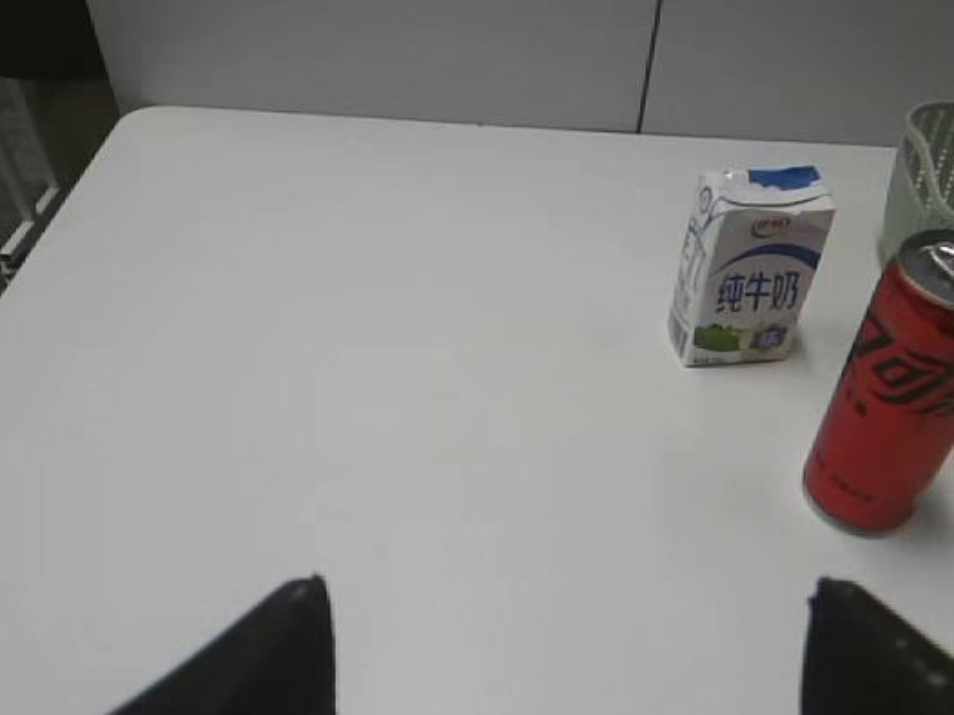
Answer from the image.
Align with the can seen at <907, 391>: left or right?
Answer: Hmm, right.
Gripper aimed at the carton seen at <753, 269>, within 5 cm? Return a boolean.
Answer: false
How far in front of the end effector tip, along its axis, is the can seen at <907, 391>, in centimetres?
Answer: Roughly 24.0 cm.
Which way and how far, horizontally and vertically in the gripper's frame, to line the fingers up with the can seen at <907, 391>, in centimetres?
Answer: Move 14.2 cm to the right and 5.2 cm down.
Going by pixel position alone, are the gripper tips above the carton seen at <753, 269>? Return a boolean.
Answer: False.
